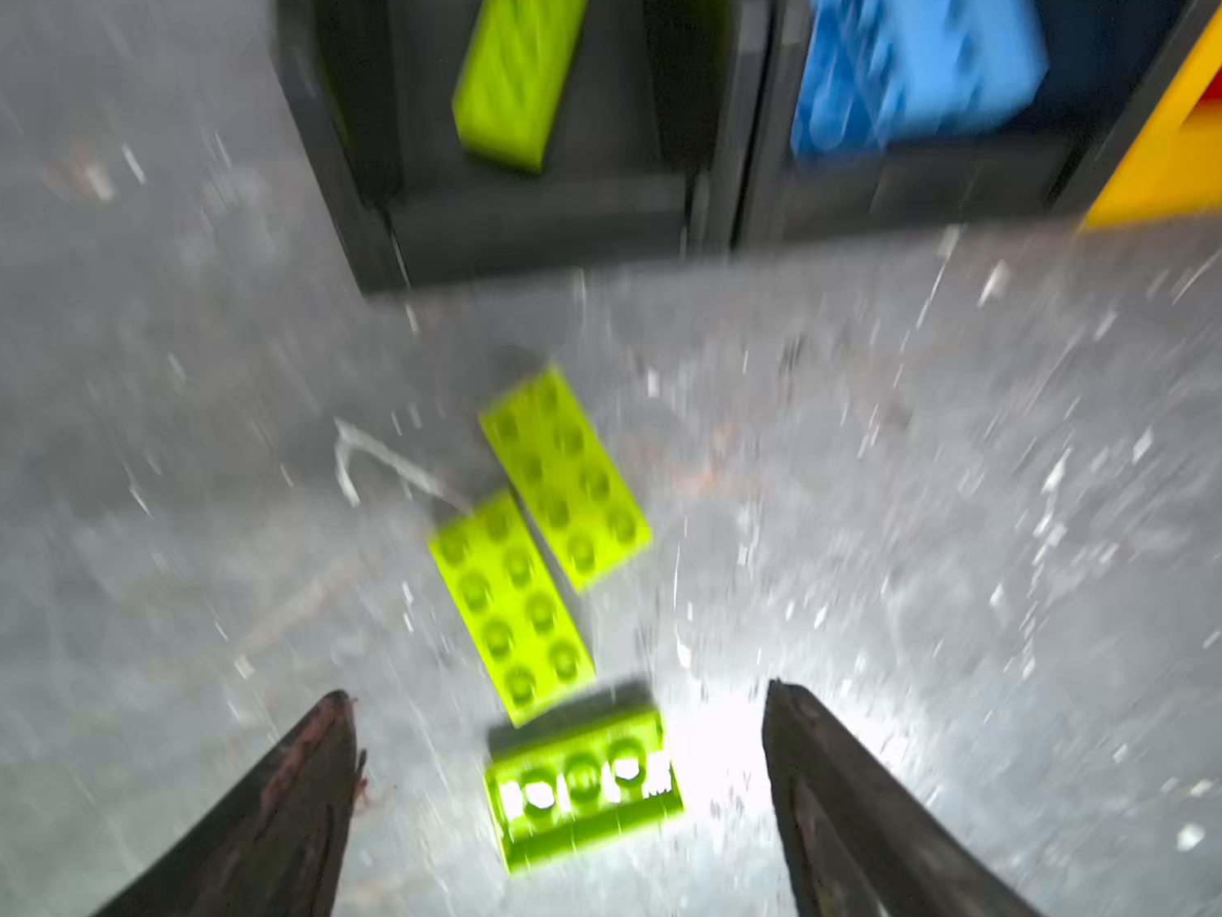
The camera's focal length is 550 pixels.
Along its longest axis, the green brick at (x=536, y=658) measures 2.5 inches.
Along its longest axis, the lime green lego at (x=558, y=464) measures 2.6 inches.
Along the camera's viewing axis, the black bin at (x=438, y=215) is 6.5 inches out.
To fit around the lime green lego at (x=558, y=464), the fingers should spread 1.3 inches.
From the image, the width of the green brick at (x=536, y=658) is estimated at 1.2 inches.
